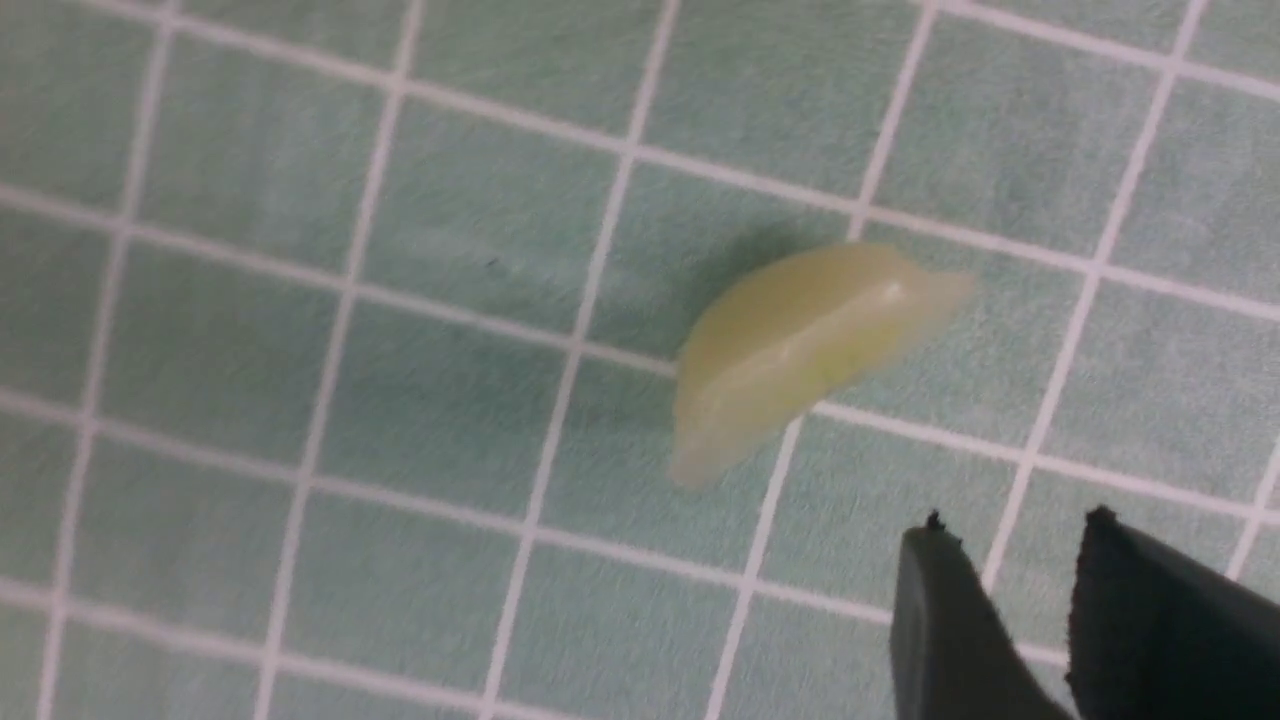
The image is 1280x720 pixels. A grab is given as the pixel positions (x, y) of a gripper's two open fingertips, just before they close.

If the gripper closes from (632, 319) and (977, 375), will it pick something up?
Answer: Yes

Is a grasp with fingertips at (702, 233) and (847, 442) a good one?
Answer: Yes

